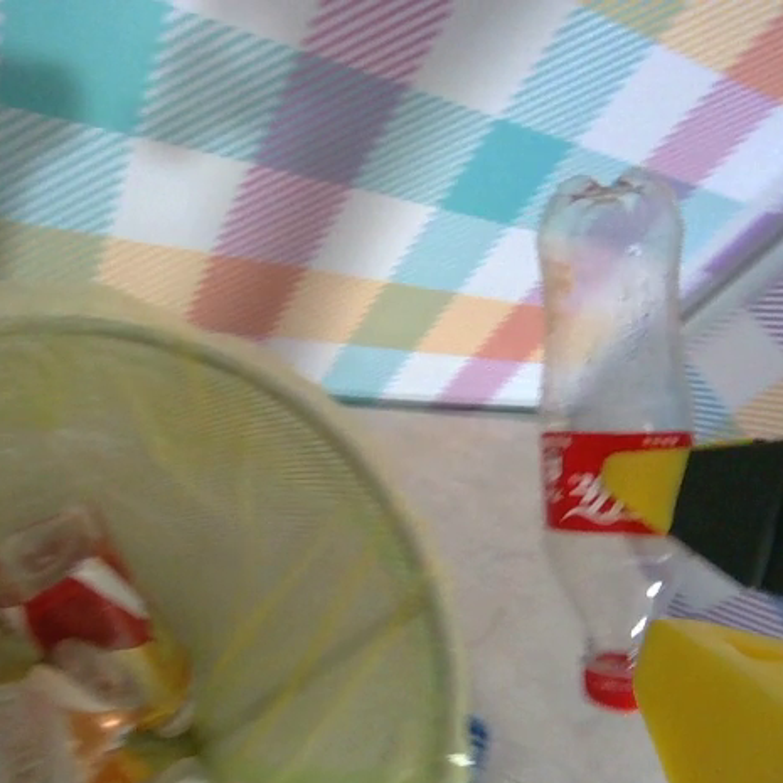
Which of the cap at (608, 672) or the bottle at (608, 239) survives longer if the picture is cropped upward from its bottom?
the bottle
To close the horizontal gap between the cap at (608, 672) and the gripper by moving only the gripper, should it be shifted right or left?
right
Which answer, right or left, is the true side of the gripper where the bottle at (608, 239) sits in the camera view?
right
